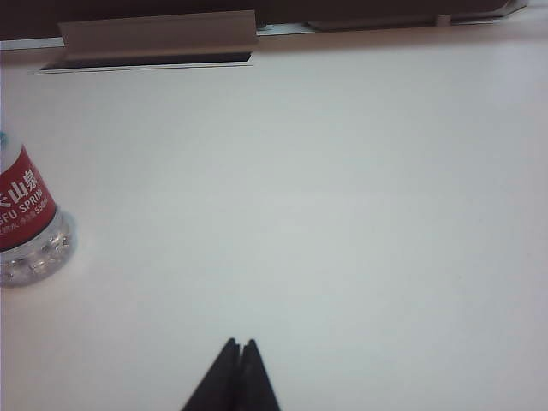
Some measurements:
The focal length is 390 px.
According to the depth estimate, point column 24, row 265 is 0.270 m from the camera.
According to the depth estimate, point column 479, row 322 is 0.226 m from the camera.
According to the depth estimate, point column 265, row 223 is 0.310 m from the camera.
